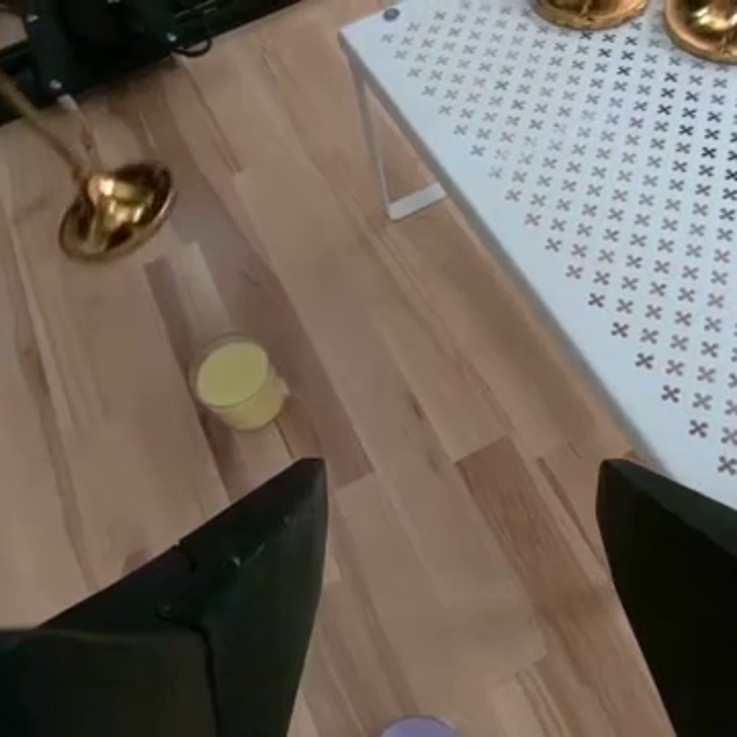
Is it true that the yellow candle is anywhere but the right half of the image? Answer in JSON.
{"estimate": "yes"}
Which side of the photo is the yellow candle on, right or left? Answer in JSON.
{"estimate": "left"}
